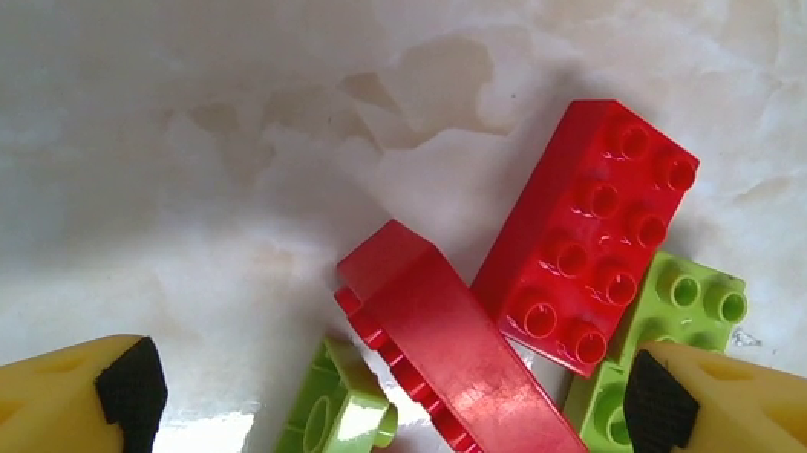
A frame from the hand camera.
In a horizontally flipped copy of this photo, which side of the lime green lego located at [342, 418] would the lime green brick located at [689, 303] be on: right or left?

left

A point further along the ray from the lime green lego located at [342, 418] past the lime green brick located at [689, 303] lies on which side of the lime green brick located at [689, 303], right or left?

right

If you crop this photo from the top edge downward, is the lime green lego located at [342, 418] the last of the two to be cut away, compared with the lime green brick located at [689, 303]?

yes

